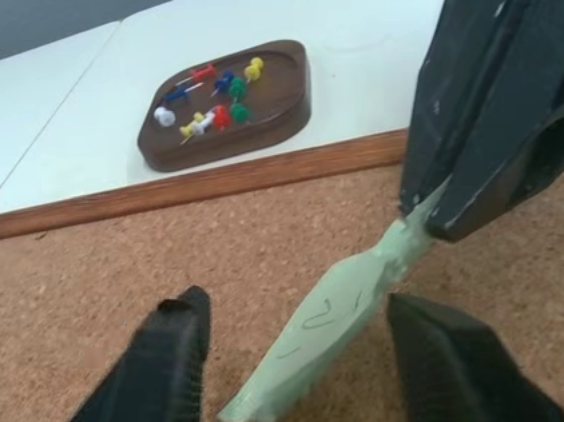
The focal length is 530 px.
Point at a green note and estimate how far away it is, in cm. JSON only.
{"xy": [329, 323], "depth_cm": 10.6}
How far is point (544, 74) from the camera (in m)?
0.07
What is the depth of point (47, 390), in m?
0.16
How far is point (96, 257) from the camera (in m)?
0.20
